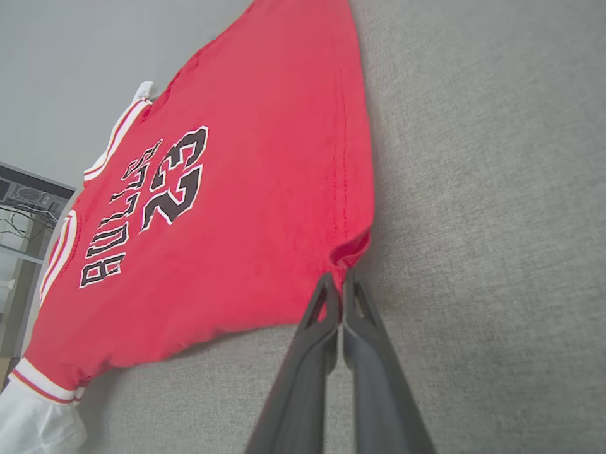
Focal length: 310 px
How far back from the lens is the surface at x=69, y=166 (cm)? 98.7cm
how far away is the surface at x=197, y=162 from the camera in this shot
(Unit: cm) 23.3cm
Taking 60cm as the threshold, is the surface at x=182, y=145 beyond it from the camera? nope
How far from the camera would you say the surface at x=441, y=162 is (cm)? 12.1cm
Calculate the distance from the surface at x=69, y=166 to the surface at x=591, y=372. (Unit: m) 1.204m
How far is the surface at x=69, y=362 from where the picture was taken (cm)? 23.7cm
